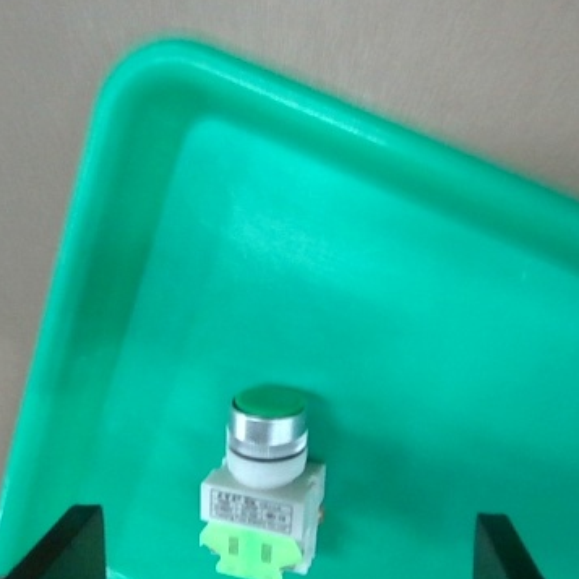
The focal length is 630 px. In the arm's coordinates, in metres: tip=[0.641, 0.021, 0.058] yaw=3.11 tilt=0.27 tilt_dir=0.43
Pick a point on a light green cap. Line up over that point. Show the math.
Light green cap: pixel (263, 477)
Spot straight below the gripper: (344, 445)
Offset right in the picture ≈ -0.021 m
Offset up in the picture ≈ -0.002 m
Picture right, in the arm's axes = (cos(yaw), sin(yaw)) = (cos(3.11), sin(3.11)) = (-1.000, 0.032)
Picture up, in the arm's axes = (-sin(yaw), cos(yaw)) = (-0.032, -1.000)
Move = offset right × picture right + offset up × picture up = -0.021 × (-1.000, 0.032) + (-0.002) × (-0.032, -1.000) = (0.021, 0.001) m
New position = tip + move = (0.641, 0.021) + (0.021, 0.001) = (0.662, 0.022) m
Distance to move = √(0.021² + 0.001²) = 0.021 m
Lined up before the move (within 0.02 m)? 0.021 ≥ 0.02, so no
